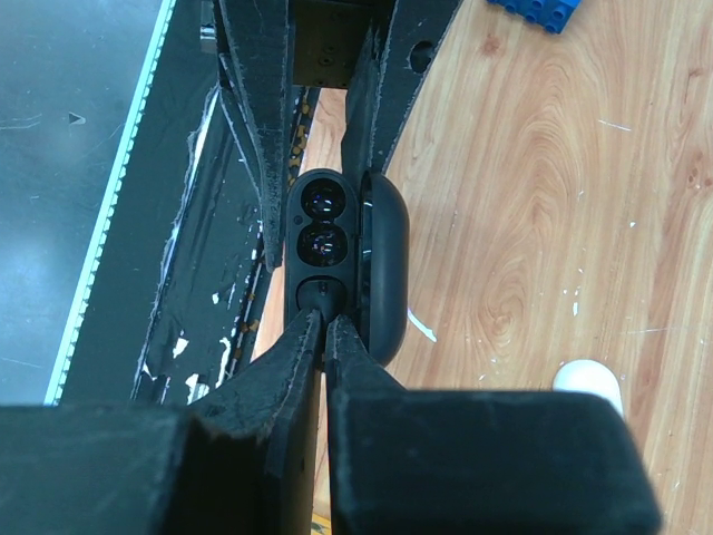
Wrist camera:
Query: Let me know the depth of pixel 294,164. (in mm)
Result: about 356 mm
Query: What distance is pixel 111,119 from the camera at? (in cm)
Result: about 36 cm
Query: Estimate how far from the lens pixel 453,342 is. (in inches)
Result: about 13 in
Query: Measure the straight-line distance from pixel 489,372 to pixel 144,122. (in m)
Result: about 0.32 m
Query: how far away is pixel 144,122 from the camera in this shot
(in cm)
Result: about 36 cm
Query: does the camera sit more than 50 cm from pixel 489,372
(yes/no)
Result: no
